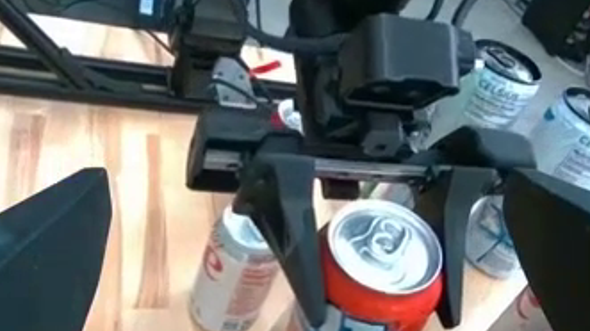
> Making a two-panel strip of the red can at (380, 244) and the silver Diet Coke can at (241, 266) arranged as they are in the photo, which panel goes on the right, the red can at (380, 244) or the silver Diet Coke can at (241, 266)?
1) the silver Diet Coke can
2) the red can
2
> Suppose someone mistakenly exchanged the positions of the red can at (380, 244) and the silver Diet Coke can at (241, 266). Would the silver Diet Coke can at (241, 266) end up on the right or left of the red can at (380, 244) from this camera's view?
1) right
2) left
1
